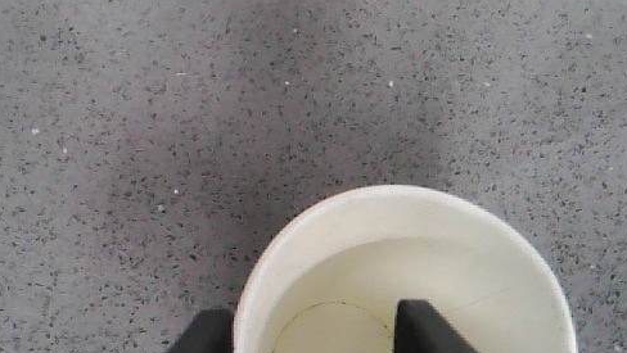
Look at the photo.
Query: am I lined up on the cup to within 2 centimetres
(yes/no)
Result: No.
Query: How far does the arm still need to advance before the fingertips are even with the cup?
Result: 8.6 centimetres.
